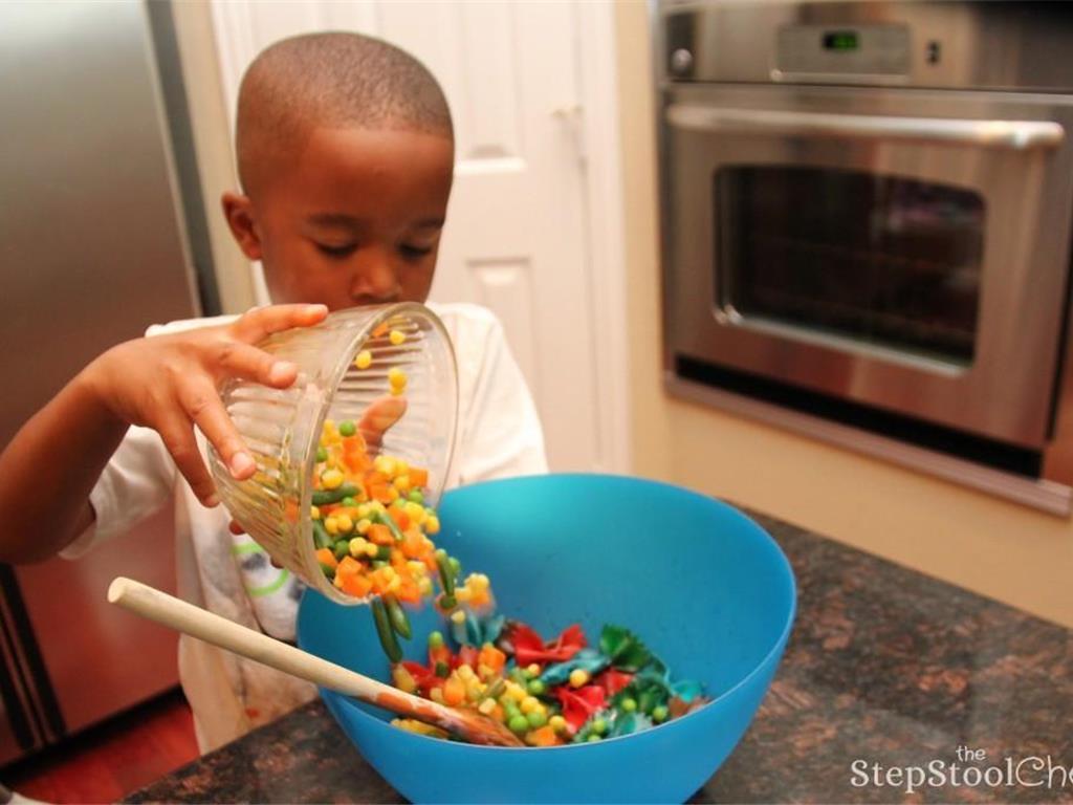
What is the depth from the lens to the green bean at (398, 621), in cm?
67.1
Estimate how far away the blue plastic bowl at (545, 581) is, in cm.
78.3
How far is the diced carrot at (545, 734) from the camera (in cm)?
65.3
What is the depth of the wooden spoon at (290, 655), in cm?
52.5
